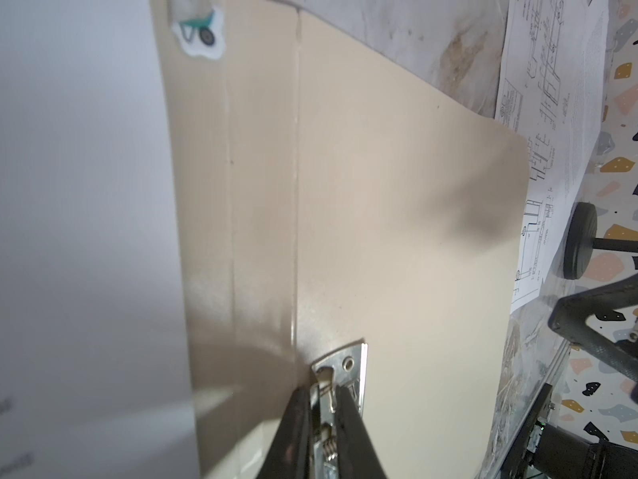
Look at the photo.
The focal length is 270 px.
The small wheelbarrow sticker at (196,29) closer than the silver clip at (346,364)? Yes or no?
Answer:
yes
Which is closer to where the photo was taken from, the line-drawing sheet at (542,124) or the spot at (259,215)?
Answer:
the spot at (259,215)
How far from the camera would you say the spot at (535,48) is?
Answer:
208 mm
